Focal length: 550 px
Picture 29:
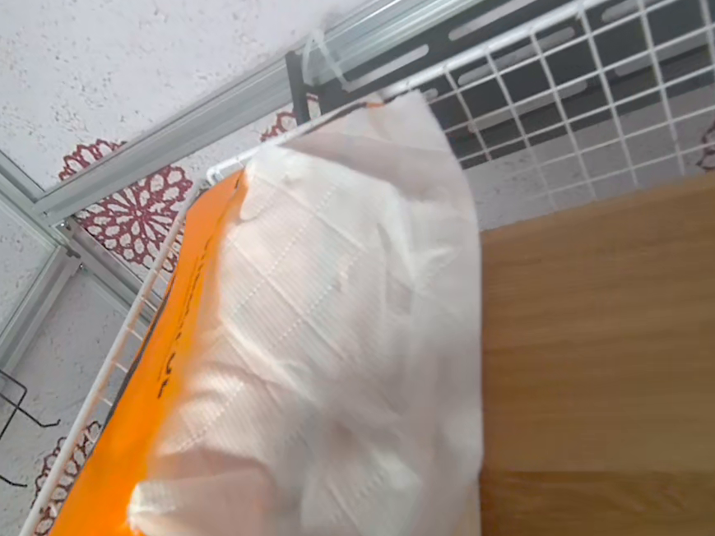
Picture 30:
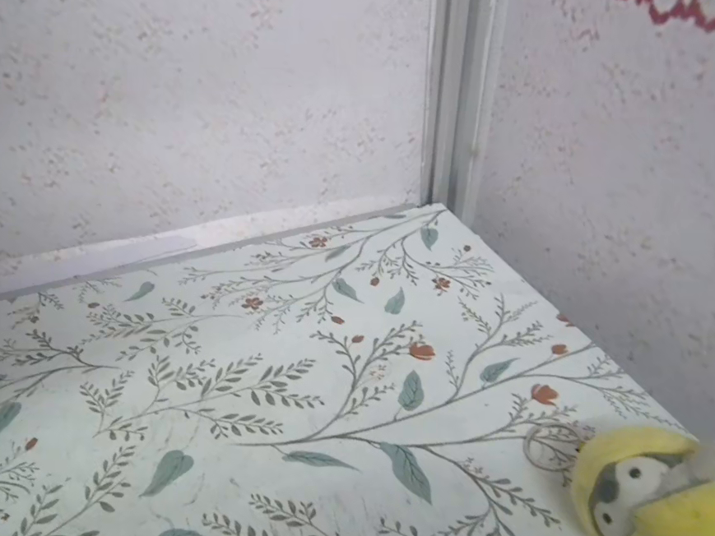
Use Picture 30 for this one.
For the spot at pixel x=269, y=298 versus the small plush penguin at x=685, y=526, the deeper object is the spot at pixel x=269, y=298.
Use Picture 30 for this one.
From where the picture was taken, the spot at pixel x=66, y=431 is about 30 cm away.
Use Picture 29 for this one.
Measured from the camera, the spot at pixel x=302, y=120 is 43 cm away.
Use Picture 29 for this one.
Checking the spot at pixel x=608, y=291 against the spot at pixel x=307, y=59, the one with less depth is the spot at pixel x=608, y=291.
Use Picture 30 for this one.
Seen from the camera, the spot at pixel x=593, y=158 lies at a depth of 41 cm.
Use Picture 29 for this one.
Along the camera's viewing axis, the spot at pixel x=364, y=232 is 14 cm out.
